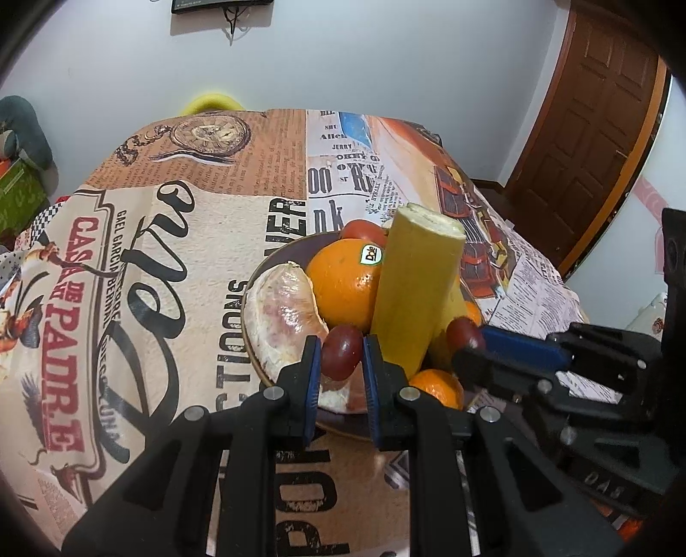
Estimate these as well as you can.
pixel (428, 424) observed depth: 0.062 metres
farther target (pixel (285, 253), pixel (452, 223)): Pixel (285, 253)
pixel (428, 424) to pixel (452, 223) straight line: 0.088 metres
